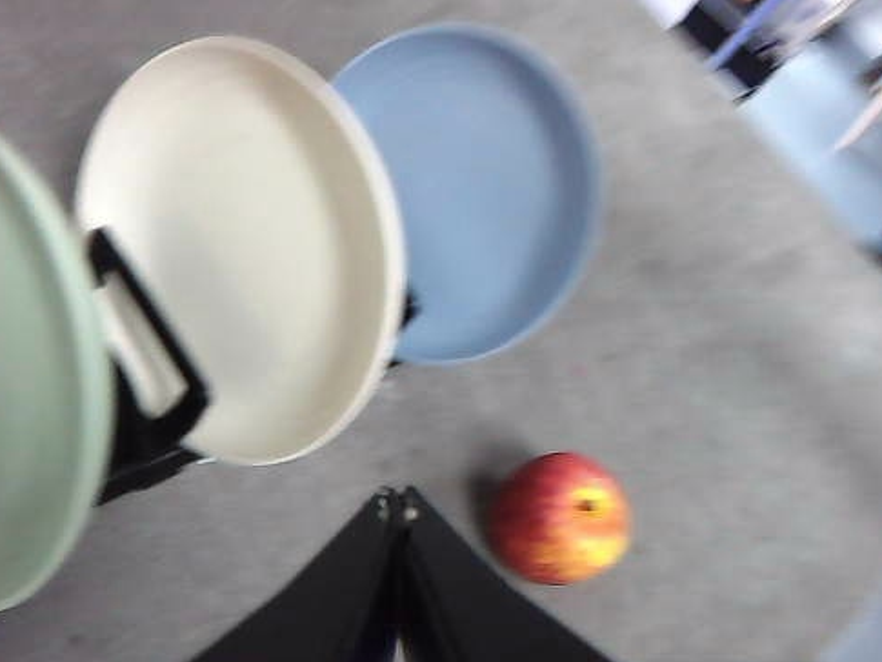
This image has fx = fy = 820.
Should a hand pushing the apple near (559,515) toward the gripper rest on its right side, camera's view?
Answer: yes
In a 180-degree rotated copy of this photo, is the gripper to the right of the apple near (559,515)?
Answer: yes
